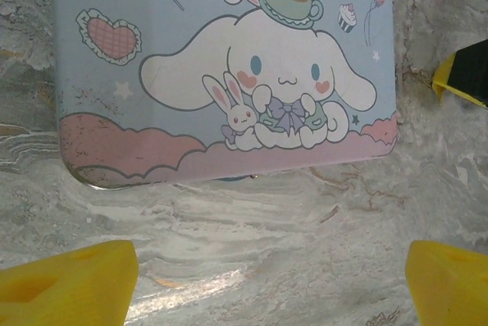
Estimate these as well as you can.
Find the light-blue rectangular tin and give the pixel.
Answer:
x=221, y=64
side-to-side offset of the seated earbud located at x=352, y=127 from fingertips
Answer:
I don't see the seated earbud anywhere in the frame.
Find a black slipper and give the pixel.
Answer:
This photo doesn't show any black slipper.
